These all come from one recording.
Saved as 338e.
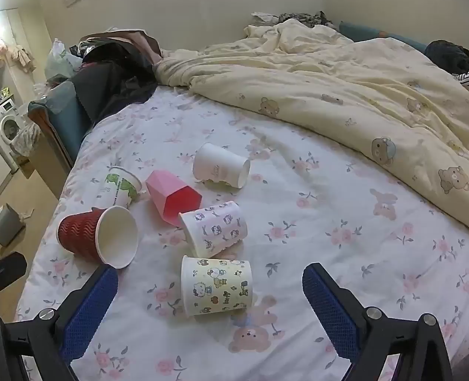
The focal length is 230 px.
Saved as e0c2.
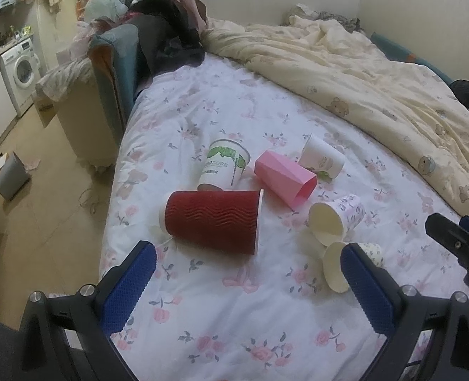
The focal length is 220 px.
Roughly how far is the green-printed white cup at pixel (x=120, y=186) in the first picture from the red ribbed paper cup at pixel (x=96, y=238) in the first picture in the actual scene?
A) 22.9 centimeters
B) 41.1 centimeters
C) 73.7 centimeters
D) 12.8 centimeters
D
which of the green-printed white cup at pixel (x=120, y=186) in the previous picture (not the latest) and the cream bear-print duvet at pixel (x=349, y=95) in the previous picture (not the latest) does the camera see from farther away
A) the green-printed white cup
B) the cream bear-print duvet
B
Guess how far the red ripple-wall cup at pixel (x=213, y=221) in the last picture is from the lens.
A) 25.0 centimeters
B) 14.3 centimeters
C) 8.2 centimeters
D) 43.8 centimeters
A
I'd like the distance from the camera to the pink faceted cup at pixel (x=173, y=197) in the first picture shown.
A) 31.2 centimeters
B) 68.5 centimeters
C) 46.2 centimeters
A
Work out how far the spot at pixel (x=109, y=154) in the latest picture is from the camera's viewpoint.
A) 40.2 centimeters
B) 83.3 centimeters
B
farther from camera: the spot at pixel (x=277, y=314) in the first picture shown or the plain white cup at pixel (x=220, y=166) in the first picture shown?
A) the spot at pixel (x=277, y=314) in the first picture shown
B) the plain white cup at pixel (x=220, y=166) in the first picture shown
B
